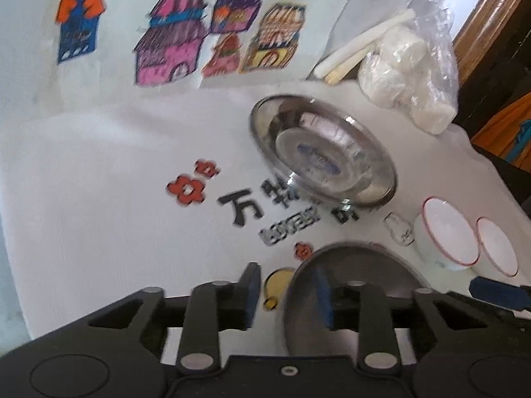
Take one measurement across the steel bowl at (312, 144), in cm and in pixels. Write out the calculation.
True span ≈ 16.3 cm
Opposite edges: (251, 111), (394, 192)
Apparent span = √((394 − 251)² + (192 − 111)²) = 164 px
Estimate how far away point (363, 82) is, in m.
0.510
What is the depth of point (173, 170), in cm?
25.3
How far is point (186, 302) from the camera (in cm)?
9.2
